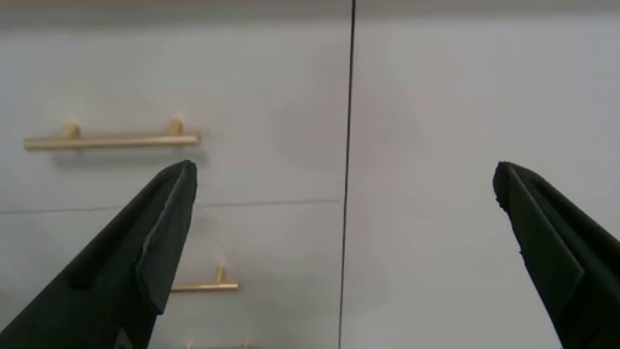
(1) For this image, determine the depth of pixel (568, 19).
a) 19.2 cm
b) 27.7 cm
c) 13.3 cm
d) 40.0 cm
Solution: b) 27.7 cm
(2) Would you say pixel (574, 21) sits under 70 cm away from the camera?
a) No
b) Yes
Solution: b) Yes
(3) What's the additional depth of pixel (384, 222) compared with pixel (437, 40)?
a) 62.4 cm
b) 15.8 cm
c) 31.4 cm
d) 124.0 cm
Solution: b) 15.8 cm
